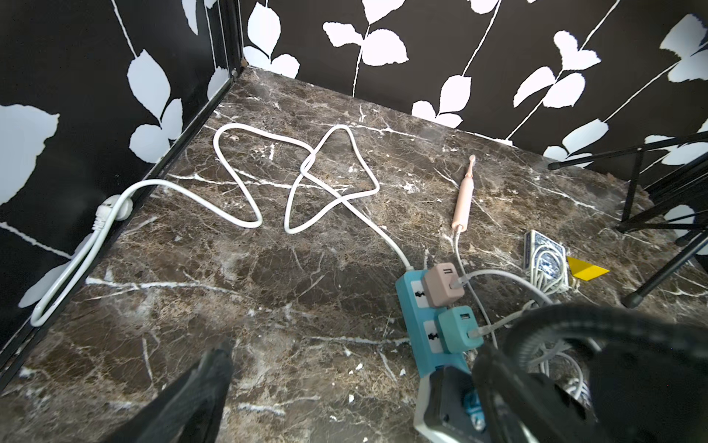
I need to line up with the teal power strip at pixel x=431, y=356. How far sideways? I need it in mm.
Right 98 millimeters

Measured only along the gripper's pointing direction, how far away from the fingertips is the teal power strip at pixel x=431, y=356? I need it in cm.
12.6 centimeters

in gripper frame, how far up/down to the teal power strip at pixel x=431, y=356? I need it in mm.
Down 180 millimeters

